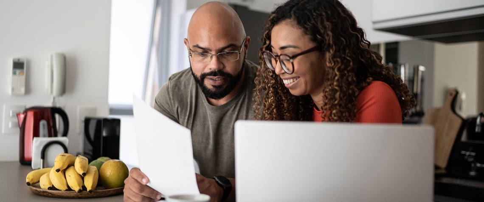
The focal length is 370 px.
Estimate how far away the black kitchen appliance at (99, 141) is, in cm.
184.7
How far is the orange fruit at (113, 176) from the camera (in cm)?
122.1
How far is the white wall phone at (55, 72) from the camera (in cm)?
201.0
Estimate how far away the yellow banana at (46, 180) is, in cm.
117.5
